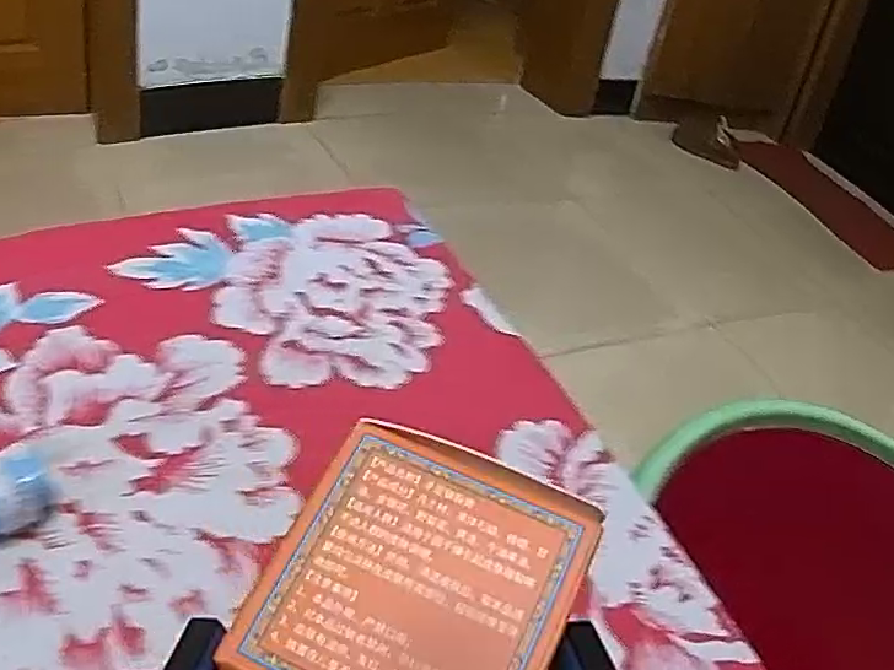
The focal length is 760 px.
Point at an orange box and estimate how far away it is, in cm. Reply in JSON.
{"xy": [398, 631], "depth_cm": 10.5}
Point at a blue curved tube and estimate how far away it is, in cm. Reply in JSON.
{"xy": [16, 498], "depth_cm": 21.2}
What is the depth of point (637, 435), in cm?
113.6
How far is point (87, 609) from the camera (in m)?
0.209
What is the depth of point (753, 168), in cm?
211.2
